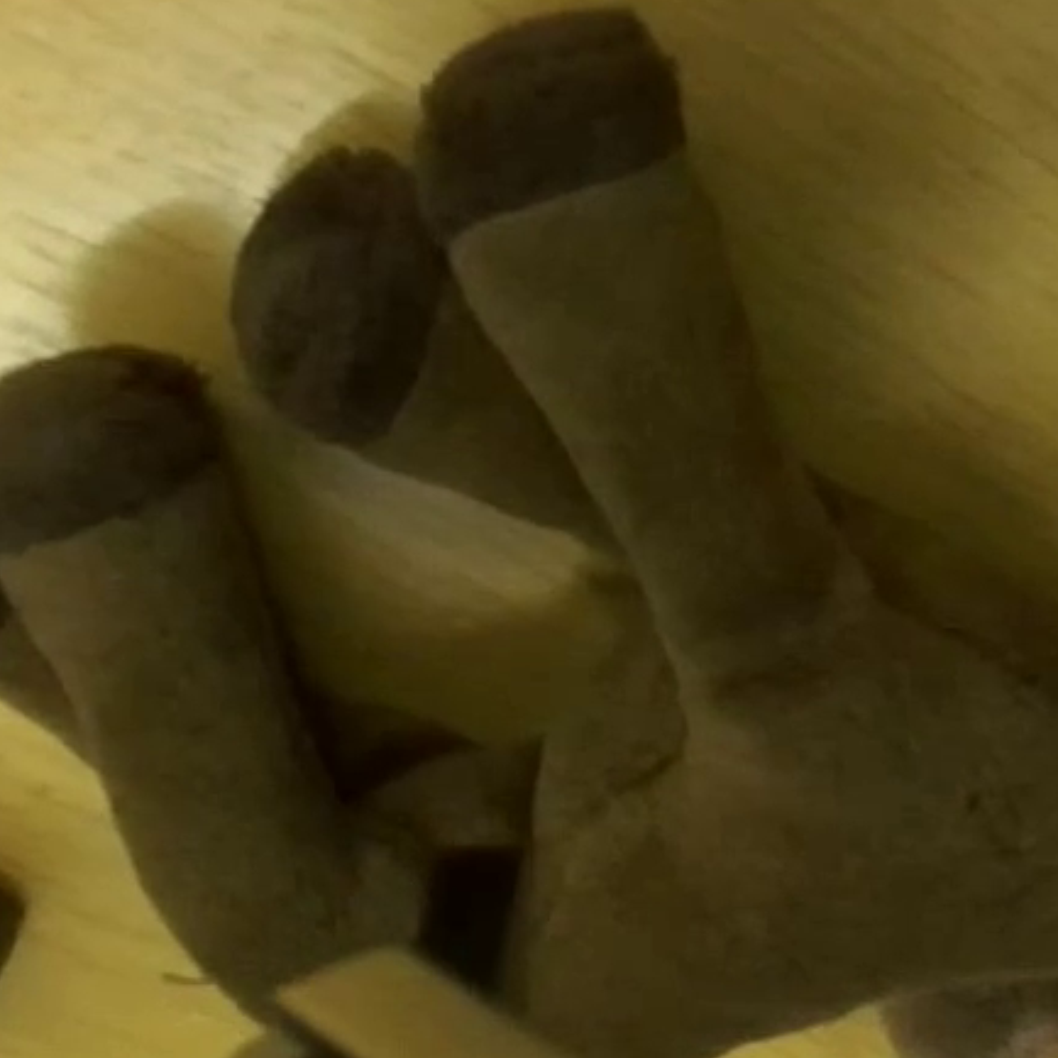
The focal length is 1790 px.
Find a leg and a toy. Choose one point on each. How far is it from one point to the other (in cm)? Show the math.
Leg: pixel (563, 199), depth ≈ 18.4 cm
Toy: pixel (856, 809), depth ≈ 19.9 cm
Difference in the image plane ≈ 7.1 cm
Depth difference = 19.9 − 18.4 = 1.5 cm
Distance = √(difference in the image plane² + depth difference²) = √(7.1² + 1.5²) = 7.3 cm
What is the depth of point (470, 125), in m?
0.184
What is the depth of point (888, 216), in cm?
22.2
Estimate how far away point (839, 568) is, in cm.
19.9
